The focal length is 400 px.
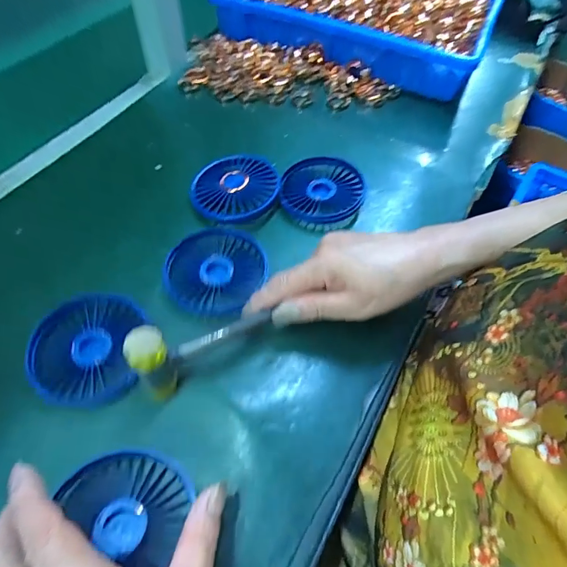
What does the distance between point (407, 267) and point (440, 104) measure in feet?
1.136

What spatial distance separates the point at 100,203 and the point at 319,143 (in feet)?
0.859

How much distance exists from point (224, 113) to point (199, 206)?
0.531 feet

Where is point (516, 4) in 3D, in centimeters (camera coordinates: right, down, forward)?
(37.1, -44.5, 64.5)

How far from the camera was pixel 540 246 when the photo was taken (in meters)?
0.252

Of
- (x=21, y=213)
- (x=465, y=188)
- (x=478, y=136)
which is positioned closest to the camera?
(x=21, y=213)

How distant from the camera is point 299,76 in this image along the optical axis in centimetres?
52.1

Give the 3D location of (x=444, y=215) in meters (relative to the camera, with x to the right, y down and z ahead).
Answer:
(0.177, -0.074, 0.444)

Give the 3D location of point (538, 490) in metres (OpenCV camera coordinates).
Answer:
(0.103, 0.084, 0.164)

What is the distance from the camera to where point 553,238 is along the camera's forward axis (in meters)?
0.251

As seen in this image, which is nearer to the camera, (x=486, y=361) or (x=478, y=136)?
(x=486, y=361)

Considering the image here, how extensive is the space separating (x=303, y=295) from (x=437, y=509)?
0.501 feet

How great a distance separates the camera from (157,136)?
44.9 centimetres

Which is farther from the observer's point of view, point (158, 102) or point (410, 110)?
point (410, 110)

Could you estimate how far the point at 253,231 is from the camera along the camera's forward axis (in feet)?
1.248

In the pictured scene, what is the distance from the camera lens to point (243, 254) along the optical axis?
0.360m

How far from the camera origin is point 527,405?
19.0 centimetres

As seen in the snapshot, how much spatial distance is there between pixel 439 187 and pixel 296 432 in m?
0.314

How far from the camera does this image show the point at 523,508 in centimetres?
17.2

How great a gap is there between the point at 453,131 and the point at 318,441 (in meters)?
0.409

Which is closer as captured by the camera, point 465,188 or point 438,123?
point 465,188

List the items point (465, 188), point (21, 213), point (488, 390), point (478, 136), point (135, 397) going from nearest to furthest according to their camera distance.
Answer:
point (488, 390) < point (135, 397) < point (21, 213) < point (465, 188) < point (478, 136)

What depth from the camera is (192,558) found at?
0.206m
